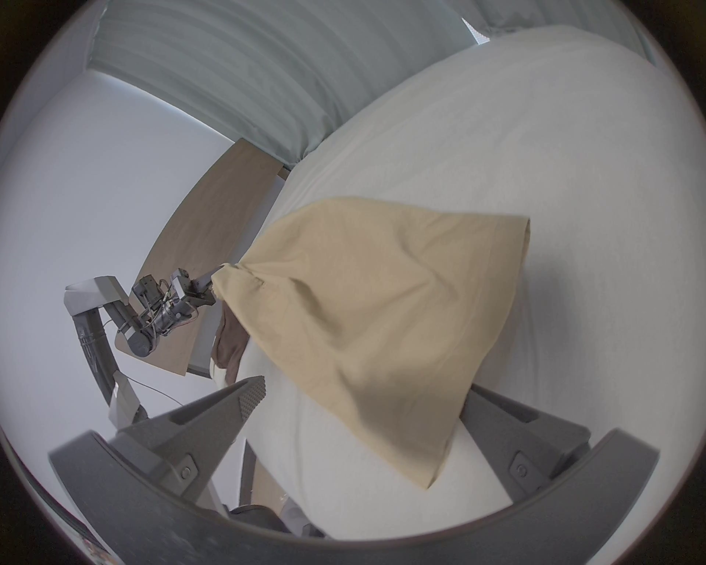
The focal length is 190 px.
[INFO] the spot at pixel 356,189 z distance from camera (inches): 14.6
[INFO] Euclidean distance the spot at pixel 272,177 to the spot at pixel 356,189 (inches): 45.2
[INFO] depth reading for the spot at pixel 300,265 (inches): 9.6
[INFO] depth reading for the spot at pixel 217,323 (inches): 33.0
